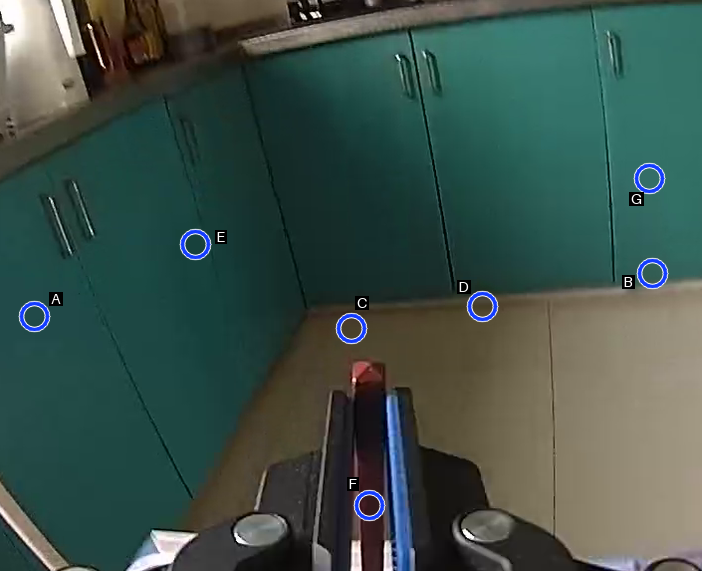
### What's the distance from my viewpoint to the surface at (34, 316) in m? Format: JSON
{"answer_m": 0.81}

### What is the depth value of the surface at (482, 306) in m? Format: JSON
{"answer_m": 1.63}

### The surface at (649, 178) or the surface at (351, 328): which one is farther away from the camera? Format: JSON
{"answer": "surface at (351, 328)"}

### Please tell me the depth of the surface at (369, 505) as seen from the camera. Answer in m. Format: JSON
{"answer_m": 0.12}

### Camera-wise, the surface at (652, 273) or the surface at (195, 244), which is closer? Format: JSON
{"answer": "surface at (195, 244)"}

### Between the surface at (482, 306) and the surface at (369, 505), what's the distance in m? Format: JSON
{"answer_m": 1.55}

